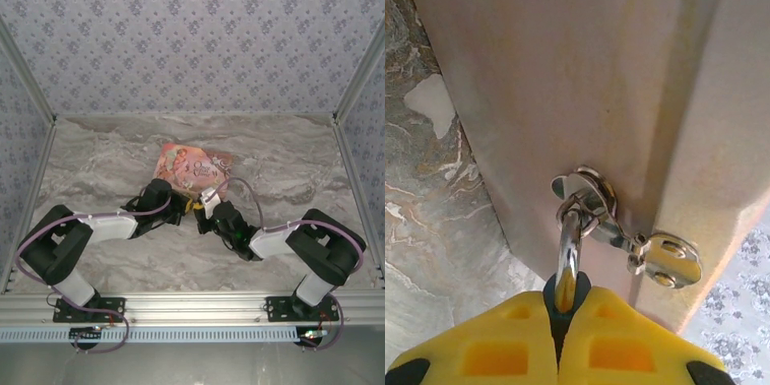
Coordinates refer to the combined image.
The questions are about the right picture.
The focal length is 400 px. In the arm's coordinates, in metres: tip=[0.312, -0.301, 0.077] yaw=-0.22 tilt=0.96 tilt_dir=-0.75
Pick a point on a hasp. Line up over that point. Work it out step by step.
Hasp: at (588, 196)
Spot straight below the gripper: (394, 187)
Error right in the picture ≈ 0.023 m
Error up in the picture ≈ 0.015 m (as if seen from straight overhead; perspective puts the point's pixel below the landing spot)
Picture right, in the arm's axes = (cos(yaw), sin(yaw)) = (cos(-0.22), sin(-0.22)) = (0.976, -0.218)
Picture up, in the arm's axes = (-sin(yaw), cos(yaw)) = (0.218, 0.976)
Move = error right · picture right + error up · picture up = 0.023 · (0.976, -0.218) + 0.015 · (0.218, 0.976) = (0.026, 0.010) m
Target = tip + move = (0.312, -0.301) + (0.026, 0.010) = (0.338, -0.291) m
Length of the move = √(0.026² + 0.010²) = 0.028 m
Lined up to begin with (within 0.02 m)? 0.028 ≥ 0.02, so no
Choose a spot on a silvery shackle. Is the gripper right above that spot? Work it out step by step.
Silvery shackle: at (568, 251)
Spot straight below the gripper: (394, 187)
Error right in the picture ≈ 0.009 m
Error up in the picture ≈ 0.013 m (as if seen from straight overhead; perspective puts the point's pixel below the landing spot)
Picture right, in the arm's axes = (cos(yaw), sin(yaw)) = (cos(-0.22), sin(-0.22)) = (0.976, -0.218)
Picture up, in the arm's axes = (-sin(yaw), cos(yaw)) = (0.218, 0.976)
Move = error right · picture right + error up · picture up = 0.009 · (0.976, -0.218) + 0.013 · (0.218, 0.976) = (0.012, 0.011) m
Target = tip + move = (0.312, -0.301) + (0.012, 0.011) = (0.324, -0.290) m
Length of the move = √(0.012² + 0.011²) = 0.016 m
Lined up (within 0.02 m)? 0.016 < 0.02, so yes
